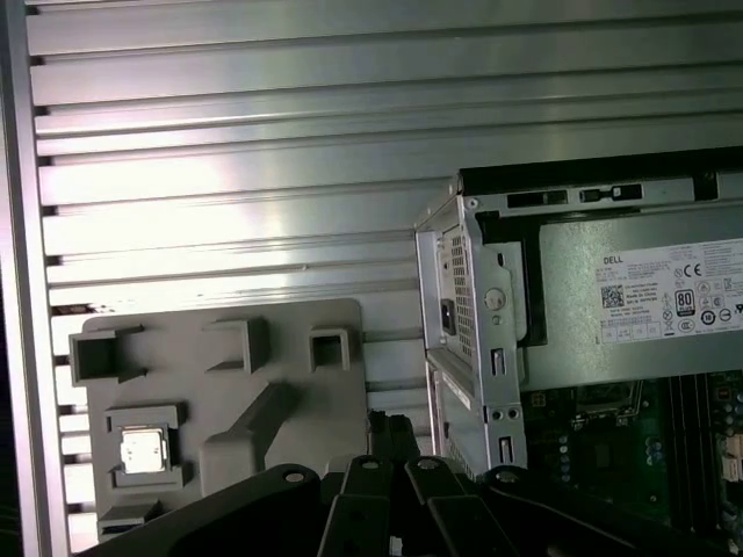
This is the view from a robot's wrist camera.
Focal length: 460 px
**Question:** narrower than 2 cm, the cpu?
**Answer:** Nope

**Question:** Checking: how far is the paper label from my camera right now?
**Answer:** 21.1 cm

**Question:** Please identify which of the cpu and the power supply is nearest the camera.
**Answer:** The power supply

